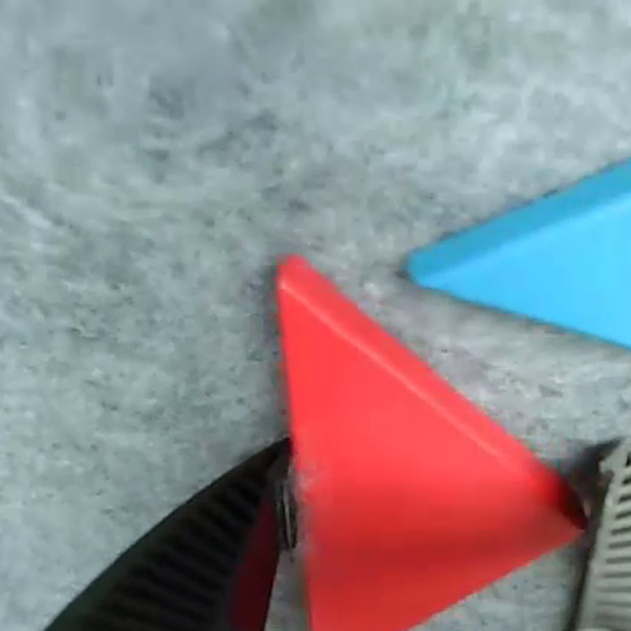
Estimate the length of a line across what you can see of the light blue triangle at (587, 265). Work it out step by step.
Actual span ≈ 2.1 cm
Edge pixels: (569, 329), (617, 164)
Apparent span = √((617 - 569)² + (329 - 164)²) = 172 px
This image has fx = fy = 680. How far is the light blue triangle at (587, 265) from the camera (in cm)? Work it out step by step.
Distance from the camera = focal length × actual span / apparent span = 680 × 2.1 / 172 = 8.3 cm
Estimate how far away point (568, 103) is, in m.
0.08
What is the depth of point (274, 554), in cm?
11.7
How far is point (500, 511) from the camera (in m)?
0.11
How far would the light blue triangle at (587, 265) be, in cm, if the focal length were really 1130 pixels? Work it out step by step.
Distance from the camera = focal length × actual span / apparent span = 1130 × 2.1 / 172 = 13.8 cm
